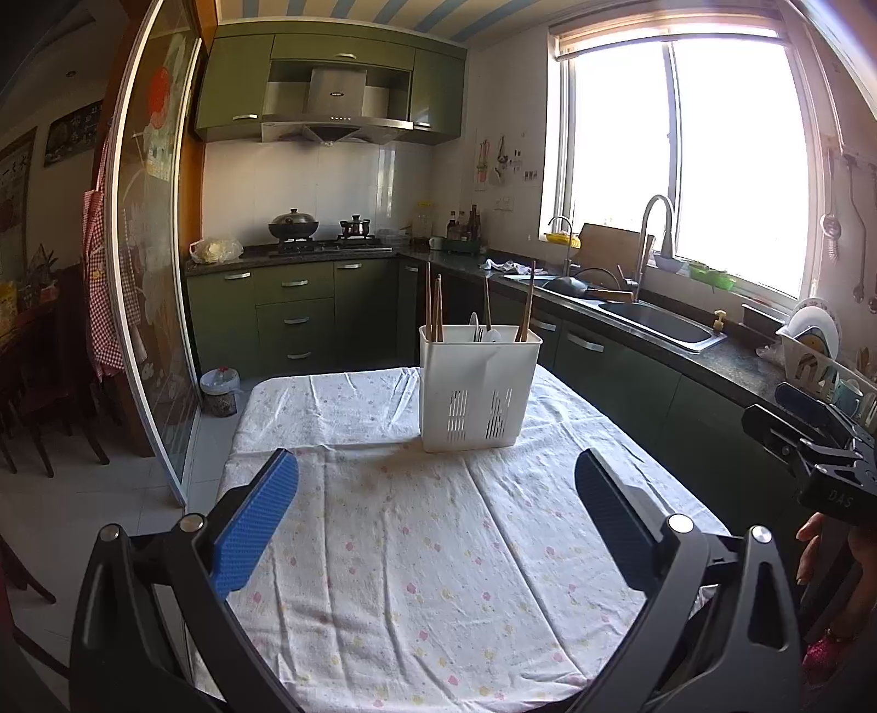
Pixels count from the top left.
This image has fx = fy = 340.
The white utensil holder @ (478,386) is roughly 13.8 centimetres across.
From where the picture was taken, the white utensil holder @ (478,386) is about 40.1 centimetres away.
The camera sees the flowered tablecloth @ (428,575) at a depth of 26.6 centimetres.
